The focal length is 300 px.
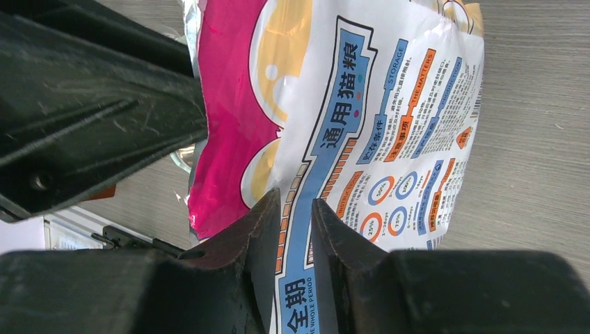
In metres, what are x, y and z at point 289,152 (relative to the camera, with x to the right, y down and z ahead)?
(-0.003, -0.007, 0.134)

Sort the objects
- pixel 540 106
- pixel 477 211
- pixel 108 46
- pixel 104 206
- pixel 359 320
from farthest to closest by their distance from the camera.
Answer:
pixel 104 206 > pixel 477 211 > pixel 540 106 > pixel 108 46 > pixel 359 320

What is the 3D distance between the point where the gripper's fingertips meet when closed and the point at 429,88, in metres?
0.113

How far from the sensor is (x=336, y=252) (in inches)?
3.12

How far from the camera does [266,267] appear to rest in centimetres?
11.8

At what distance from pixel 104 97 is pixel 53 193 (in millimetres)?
43

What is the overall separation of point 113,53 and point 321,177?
10.3 cm

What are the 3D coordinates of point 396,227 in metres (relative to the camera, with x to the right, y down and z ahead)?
(0.081, 0.048, 0.242)

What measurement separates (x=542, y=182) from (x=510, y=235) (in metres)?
0.070

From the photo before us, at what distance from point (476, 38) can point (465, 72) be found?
0.023 meters

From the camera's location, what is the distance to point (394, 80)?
0.163 metres

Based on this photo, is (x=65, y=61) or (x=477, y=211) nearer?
(x=65, y=61)

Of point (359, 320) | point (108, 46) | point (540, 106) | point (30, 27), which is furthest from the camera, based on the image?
point (540, 106)

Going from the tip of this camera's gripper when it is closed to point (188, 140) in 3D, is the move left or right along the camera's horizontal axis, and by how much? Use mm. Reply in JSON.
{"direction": "left", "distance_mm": 38}

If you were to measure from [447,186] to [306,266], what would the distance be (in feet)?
0.545

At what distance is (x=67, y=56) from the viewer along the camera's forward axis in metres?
0.085

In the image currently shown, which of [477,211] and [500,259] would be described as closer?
[500,259]

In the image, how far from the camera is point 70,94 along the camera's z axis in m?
0.092

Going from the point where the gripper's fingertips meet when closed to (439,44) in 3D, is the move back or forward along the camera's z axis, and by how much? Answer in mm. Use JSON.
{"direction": "forward", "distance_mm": 21}

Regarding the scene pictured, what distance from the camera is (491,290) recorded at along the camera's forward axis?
32mm

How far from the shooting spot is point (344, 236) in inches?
3.68

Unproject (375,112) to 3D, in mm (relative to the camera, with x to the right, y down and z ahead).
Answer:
(43, -30, 164)

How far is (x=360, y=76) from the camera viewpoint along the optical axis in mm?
144

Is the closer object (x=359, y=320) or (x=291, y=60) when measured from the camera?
(x=359, y=320)

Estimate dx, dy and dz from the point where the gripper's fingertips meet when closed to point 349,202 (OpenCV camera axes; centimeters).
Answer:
(3.6, 0.5, 4.0)

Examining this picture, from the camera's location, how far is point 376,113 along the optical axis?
6.48 inches
